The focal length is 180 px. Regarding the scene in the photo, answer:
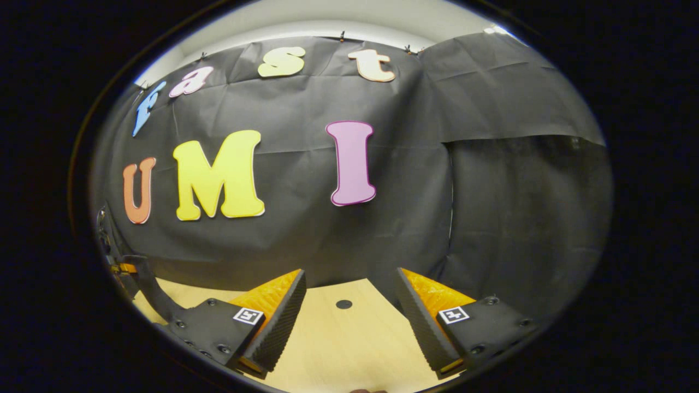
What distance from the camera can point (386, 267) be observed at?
711mm

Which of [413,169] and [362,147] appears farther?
[413,169]

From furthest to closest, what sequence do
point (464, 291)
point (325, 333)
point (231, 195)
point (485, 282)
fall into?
point (464, 291), point (485, 282), point (231, 195), point (325, 333)

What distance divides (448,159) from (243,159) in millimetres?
843

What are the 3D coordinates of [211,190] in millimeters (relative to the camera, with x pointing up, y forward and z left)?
(41, 441, 453)

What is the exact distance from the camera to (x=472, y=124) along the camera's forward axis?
0.532 metres

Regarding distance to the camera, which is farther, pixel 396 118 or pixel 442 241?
pixel 442 241

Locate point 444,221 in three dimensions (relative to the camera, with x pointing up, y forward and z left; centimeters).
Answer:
(-11.0, 73.1, -44.4)

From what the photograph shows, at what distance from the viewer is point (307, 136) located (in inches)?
22.04

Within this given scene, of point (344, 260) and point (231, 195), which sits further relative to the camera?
point (344, 260)

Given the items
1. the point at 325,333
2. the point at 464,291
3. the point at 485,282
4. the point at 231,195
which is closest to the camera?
the point at 325,333

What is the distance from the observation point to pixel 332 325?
40.8 centimetres

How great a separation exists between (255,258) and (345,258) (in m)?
0.348

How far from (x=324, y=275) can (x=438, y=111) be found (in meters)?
1.000

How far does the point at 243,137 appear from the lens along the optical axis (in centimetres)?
47.3

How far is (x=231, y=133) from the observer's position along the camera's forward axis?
0.457 meters

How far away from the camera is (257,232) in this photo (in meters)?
0.516

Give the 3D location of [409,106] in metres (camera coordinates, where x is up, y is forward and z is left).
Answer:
(0.494, 0.665, -0.273)

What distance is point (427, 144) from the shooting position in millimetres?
697

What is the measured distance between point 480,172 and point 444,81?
543mm

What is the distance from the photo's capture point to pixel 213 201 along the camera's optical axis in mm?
447

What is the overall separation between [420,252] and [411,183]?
1.155 ft

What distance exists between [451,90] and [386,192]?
2.149 ft
